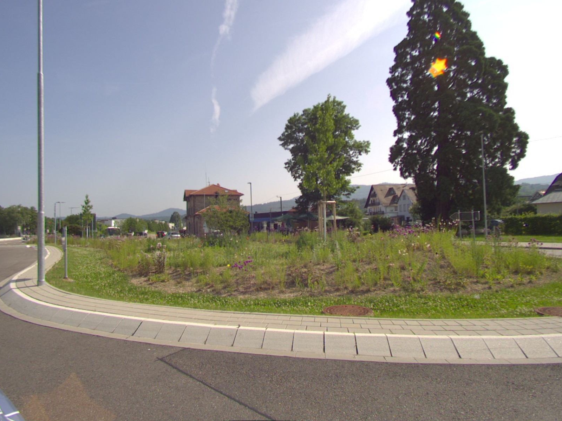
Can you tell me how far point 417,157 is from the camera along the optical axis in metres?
37.4

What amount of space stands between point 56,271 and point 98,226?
67206mm

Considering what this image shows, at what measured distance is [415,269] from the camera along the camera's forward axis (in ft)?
25.6

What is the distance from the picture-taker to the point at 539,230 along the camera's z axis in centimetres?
3178

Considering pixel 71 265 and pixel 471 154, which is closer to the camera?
pixel 71 265

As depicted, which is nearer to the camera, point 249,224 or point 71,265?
point 71,265

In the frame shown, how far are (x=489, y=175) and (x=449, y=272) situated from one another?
31626 mm

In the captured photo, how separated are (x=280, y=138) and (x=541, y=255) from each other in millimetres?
37025

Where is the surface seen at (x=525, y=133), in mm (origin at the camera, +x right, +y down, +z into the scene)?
(23678, -7250, 35387)

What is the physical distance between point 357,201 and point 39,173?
45.4 meters

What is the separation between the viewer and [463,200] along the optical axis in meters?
36.6

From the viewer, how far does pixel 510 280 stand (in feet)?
25.8

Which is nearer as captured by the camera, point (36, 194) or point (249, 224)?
point (36, 194)

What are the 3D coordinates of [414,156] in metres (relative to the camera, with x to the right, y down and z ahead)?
(13.84, -5.49, 37.37)

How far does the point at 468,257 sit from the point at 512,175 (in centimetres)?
3018

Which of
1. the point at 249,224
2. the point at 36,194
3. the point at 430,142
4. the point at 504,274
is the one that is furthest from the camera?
the point at 430,142

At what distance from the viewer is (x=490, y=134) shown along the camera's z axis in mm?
35730

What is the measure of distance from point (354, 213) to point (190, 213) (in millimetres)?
37650

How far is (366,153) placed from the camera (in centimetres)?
4311

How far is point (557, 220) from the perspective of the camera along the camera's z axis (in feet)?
101

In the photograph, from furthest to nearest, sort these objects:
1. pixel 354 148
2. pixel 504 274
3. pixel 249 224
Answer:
pixel 354 148 → pixel 249 224 → pixel 504 274

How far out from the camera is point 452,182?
37.0 meters

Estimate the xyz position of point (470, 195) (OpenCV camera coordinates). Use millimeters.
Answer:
(19990, -1503, 38365)
